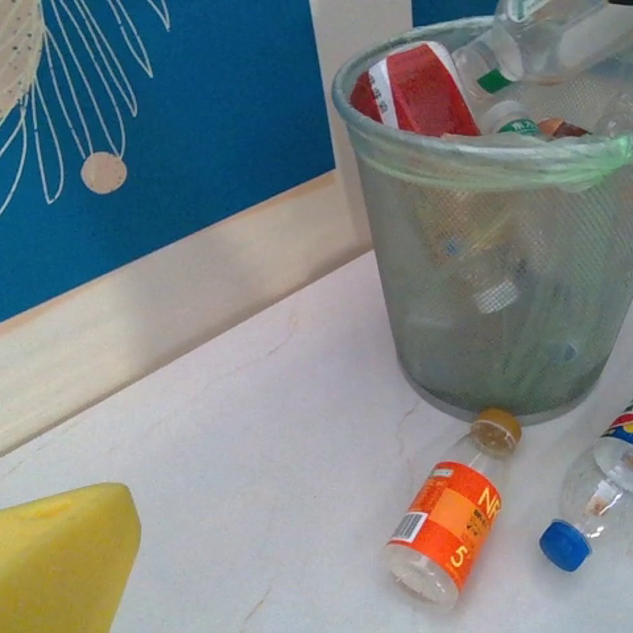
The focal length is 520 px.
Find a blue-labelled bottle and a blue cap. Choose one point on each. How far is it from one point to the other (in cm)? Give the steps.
Blue-labelled bottle: at (609, 487), depth ≈ 37.4 cm
Blue cap: at (565, 546), depth ≈ 34.8 cm
Difference across the image ≈ 5.2 cm
Depth difference = 37.4 - 34.8 = 2.6 cm
Distance = sqrt(difference across the image^2 + depth difference^2) = sqrt(5.2^2 + 2.6^2) = 5.8 cm
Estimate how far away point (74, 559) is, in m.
0.078
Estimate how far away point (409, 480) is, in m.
0.441
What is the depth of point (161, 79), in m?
0.430
